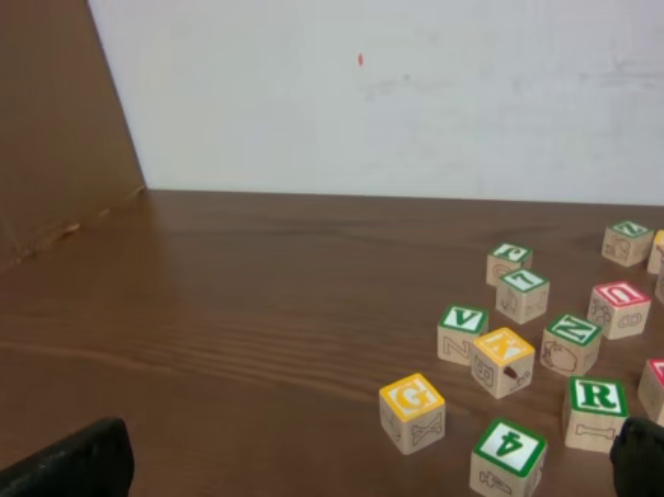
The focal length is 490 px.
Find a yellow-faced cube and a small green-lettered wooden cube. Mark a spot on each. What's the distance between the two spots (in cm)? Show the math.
Yellow-faced cube: pixel (410, 399), depth ≈ 29.1 cm
Small green-lettered wooden cube: pixel (595, 402), depth ≈ 27.8 cm
Offset in the image plane ≈ 10.4 cm
Depth offset = 29.1 - 27.8 = 1.3 cm
Total distance = √(offset in the image plane² + depth offset²) = √(10.4² + 1.3²) = 10.5 cm
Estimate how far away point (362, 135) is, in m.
0.609
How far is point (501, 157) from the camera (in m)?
0.579
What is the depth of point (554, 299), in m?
0.417
